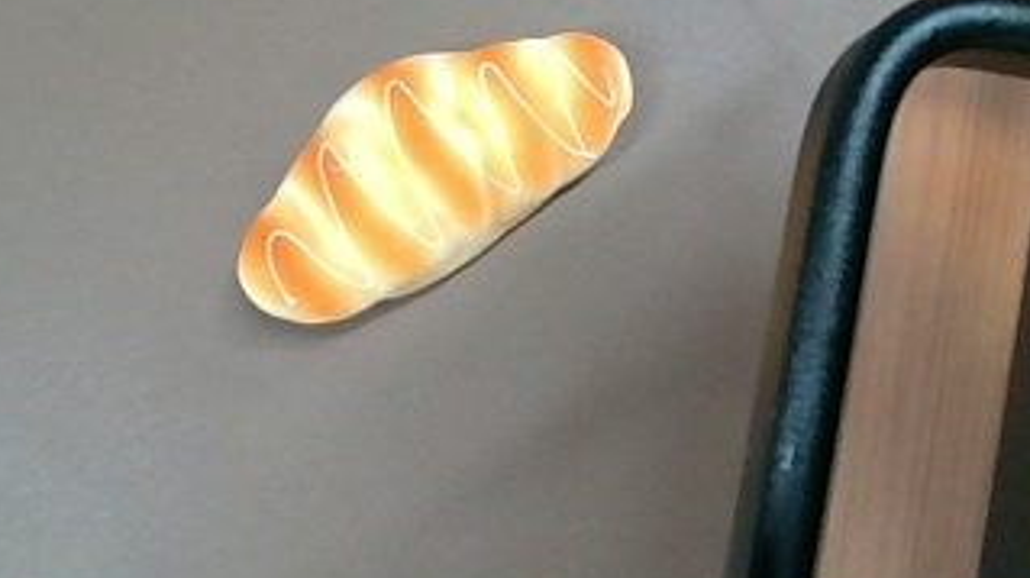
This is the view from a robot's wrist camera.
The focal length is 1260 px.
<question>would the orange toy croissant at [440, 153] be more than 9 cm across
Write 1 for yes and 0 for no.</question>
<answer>0</answer>
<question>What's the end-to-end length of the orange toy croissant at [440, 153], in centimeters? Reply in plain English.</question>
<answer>Around 12.8 cm, longest side.</answer>
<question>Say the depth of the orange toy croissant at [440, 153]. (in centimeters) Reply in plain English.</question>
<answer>Close to 36.4 cm.</answer>
